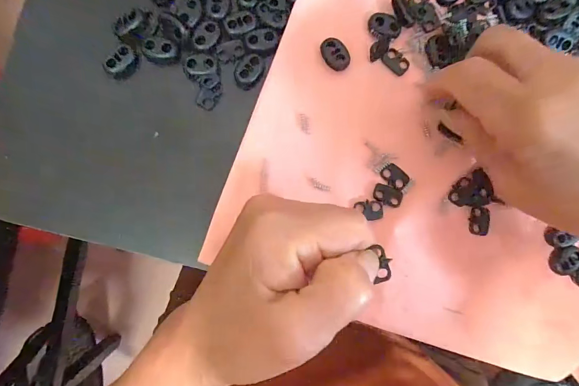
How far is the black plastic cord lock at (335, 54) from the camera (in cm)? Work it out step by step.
Edges: (335, 38), (335, 71)
Real size ~ 2.1 cm
Size in the image = 71 - 38 = 33 px
Focal length ~ 340 px
Distance from the camera = focal length * real size / size in the image = 340 * 2.1 / 33 = 21.6 cm
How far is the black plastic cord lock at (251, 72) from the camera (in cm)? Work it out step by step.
Edges: (248, 54), (248, 90)
Real size ~ 2.2 cm
Size in the image = 90 - 54 = 36 px
Distance from the camera = focal length * real size / size in the image = 340 * 2.2 / 36 = 20.8 cm
